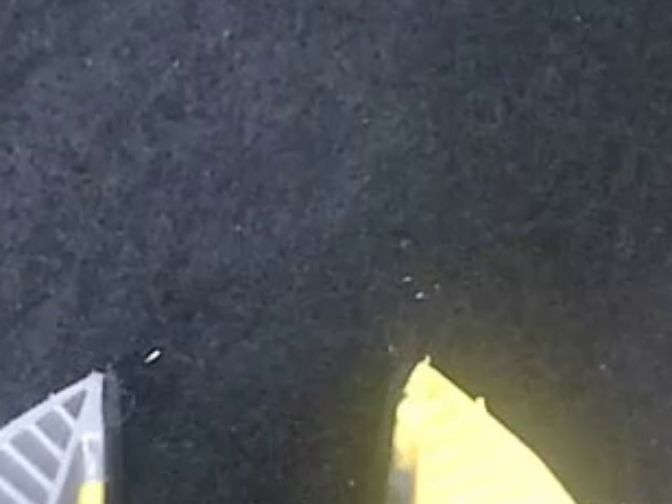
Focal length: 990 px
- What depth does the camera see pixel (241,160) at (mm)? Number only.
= 120
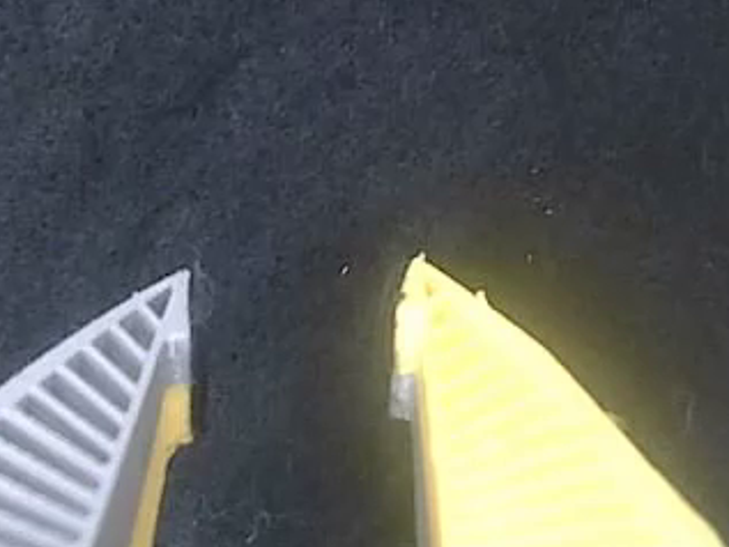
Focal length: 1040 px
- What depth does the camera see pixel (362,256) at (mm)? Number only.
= 162
